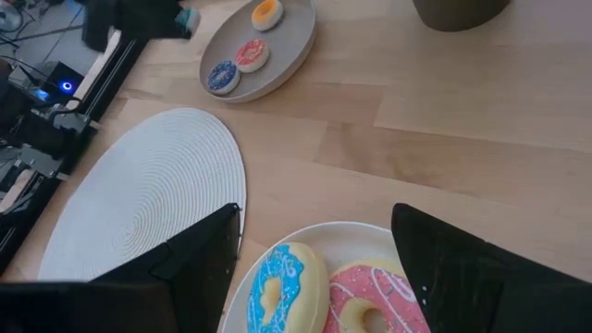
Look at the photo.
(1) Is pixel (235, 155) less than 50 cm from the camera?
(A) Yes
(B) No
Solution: A
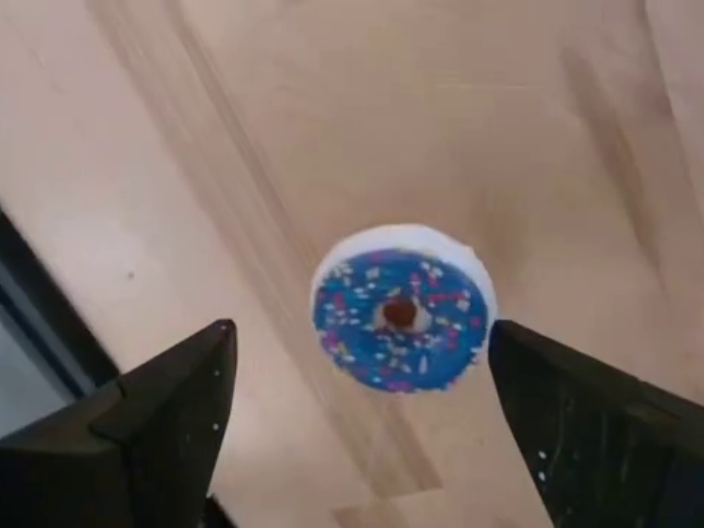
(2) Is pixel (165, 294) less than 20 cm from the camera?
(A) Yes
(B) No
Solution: A
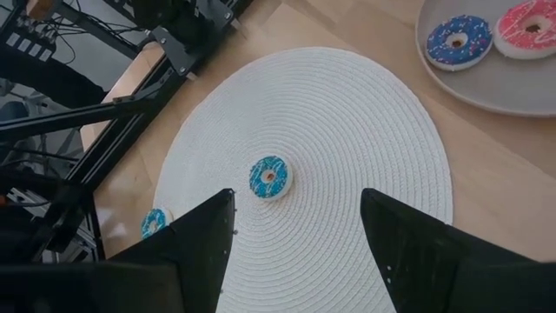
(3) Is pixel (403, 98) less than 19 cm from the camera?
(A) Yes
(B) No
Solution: B
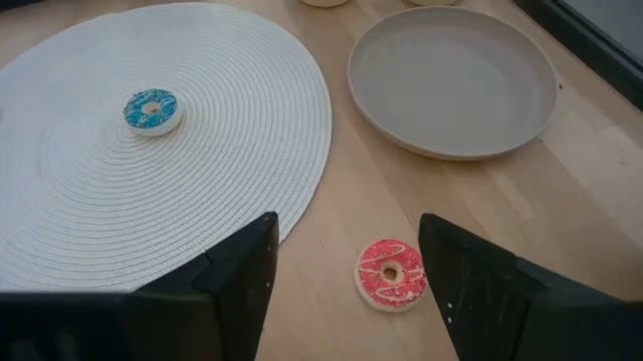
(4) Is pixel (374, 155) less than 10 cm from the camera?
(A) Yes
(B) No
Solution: B
